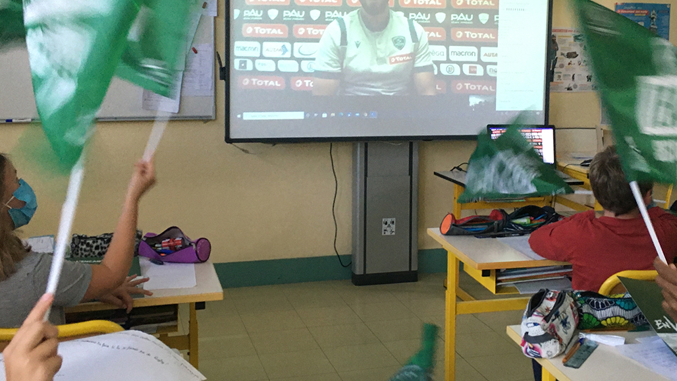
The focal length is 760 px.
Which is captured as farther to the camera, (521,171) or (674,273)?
(521,171)

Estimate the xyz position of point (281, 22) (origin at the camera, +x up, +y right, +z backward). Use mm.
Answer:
(971, -328, -4370)

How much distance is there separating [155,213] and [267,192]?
2.22ft

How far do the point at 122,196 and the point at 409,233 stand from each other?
1757 millimetres

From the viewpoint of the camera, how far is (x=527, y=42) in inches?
188

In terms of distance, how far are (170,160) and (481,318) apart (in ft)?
6.61

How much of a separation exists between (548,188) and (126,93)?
132 inches

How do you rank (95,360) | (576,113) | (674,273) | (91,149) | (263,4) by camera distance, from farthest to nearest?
(576,113), (263,4), (95,360), (674,273), (91,149)

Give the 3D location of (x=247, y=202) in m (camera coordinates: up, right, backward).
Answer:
(-0.07, -0.56, -4.72)

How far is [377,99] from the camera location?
459cm

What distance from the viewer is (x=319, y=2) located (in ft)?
14.5

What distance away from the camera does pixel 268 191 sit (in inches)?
187

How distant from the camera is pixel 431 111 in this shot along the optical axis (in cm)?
470

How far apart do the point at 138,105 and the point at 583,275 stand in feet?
9.26

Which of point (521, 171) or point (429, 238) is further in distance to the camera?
point (429, 238)

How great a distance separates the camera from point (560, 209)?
504 centimetres

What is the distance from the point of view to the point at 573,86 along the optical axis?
512 cm

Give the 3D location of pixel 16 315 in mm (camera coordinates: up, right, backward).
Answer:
(-300, -776, -1880)

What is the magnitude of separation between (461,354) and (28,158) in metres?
3.06

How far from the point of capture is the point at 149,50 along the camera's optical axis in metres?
0.75

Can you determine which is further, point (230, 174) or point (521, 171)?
point (230, 174)

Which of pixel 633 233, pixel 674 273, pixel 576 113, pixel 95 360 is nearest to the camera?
pixel 674 273

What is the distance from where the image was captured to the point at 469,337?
3.83 meters
